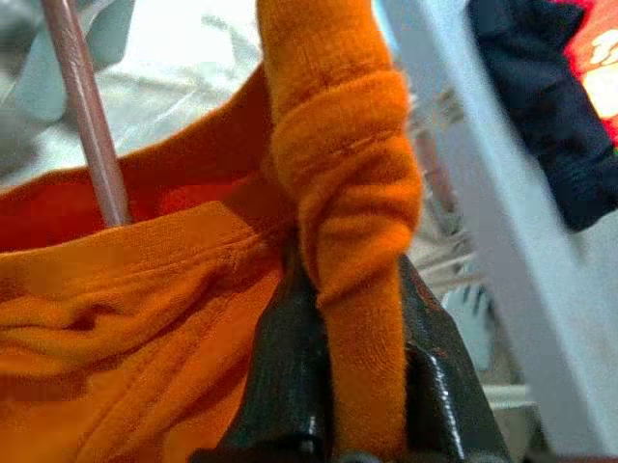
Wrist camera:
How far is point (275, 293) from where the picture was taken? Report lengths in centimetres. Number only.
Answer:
7.1
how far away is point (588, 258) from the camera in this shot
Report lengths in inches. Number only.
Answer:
20.8
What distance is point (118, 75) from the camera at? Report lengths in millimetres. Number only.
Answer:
998
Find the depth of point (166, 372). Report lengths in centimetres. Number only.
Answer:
9.3
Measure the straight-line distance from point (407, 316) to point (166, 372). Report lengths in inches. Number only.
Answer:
2.4
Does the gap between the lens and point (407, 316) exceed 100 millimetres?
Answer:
No.
